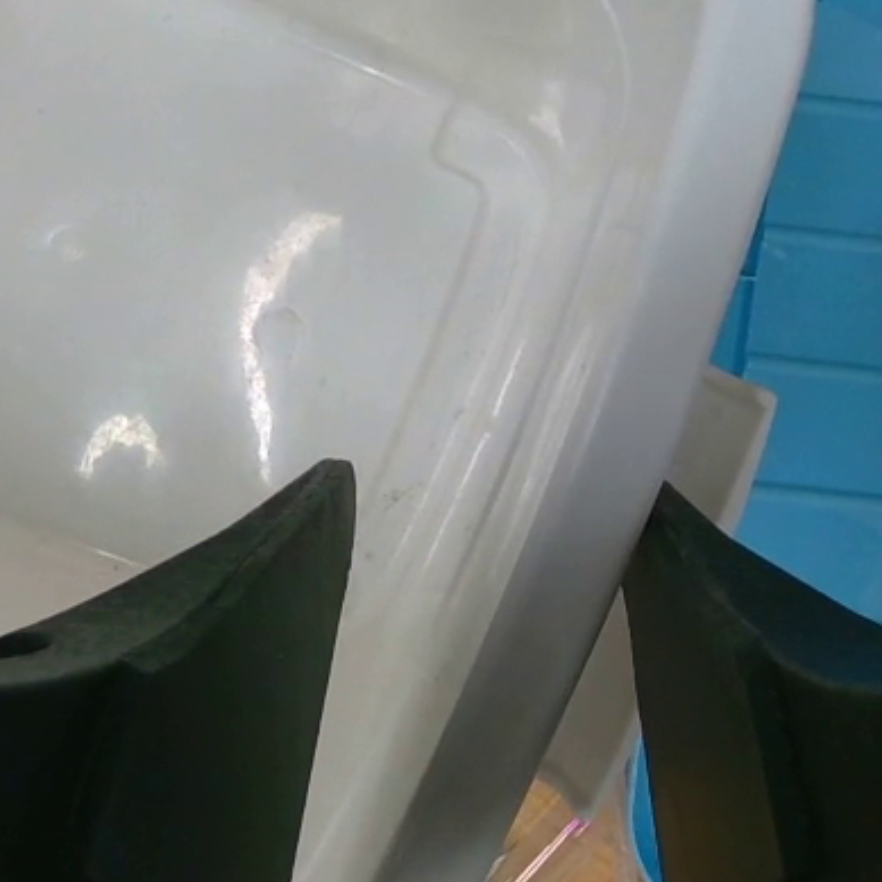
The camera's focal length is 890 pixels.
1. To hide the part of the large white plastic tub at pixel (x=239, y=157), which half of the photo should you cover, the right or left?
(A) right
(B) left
(B)
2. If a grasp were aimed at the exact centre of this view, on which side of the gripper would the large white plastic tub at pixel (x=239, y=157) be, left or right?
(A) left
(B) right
(A)
